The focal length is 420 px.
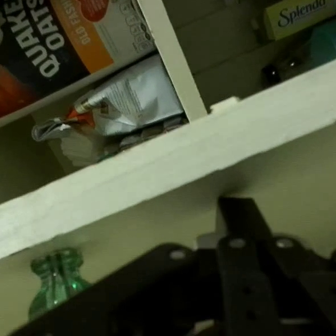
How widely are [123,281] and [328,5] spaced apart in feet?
1.99

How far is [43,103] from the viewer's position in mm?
469

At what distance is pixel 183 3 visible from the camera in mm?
668

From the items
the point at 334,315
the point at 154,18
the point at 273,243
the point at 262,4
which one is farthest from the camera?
the point at 262,4

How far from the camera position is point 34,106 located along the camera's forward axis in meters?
0.47

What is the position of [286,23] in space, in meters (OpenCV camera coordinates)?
(0.168, -0.205, 0.608)

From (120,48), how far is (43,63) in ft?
0.27

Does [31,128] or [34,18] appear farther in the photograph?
[31,128]

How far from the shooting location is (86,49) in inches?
16.88

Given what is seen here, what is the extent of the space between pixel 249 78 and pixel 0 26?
1.407 feet

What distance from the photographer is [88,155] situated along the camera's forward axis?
589 millimetres

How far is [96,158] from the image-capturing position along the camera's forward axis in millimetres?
580

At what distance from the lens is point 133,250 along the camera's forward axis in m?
0.19

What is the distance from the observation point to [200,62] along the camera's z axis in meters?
0.71

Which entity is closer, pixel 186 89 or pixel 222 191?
pixel 222 191

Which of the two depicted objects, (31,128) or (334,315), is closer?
(334,315)

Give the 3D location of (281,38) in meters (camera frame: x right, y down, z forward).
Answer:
(0.178, -0.204, 0.671)

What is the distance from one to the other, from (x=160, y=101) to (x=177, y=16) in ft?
0.86

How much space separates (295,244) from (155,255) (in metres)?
0.04

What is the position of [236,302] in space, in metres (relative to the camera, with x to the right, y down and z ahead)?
(0.015, 0.030, 0.092)

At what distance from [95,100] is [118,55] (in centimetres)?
6.3

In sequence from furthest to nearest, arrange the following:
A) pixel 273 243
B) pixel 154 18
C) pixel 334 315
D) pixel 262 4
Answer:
pixel 262 4 > pixel 154 18 > pixel 273 243 > pixel 334 315

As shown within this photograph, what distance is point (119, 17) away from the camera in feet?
1.37
